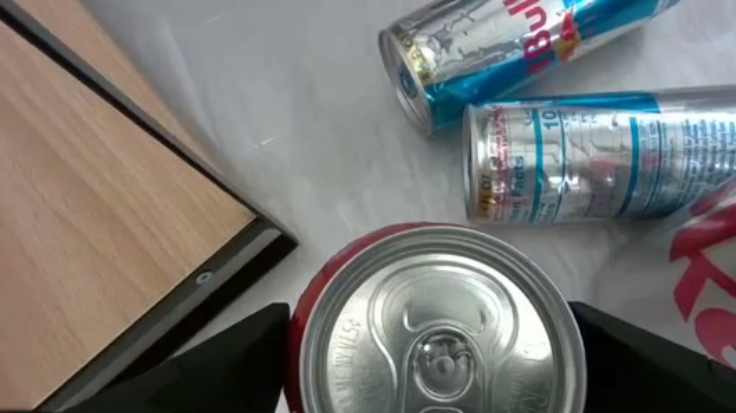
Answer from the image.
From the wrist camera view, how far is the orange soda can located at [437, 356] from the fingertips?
approximately 2.2 centimeters
